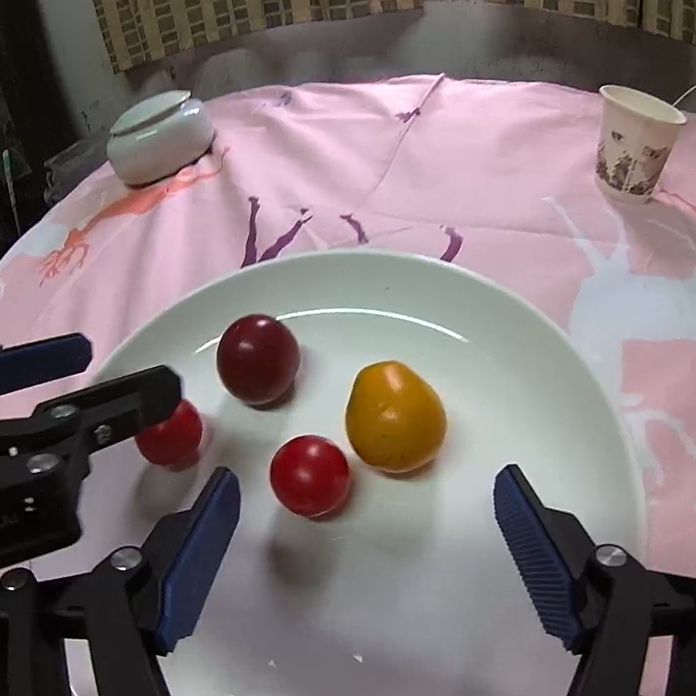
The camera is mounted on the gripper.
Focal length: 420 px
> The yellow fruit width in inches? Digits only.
1.5
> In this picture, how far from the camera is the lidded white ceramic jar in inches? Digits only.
15.3
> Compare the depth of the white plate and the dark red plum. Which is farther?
dark red plum
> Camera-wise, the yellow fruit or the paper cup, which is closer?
yellow fruit
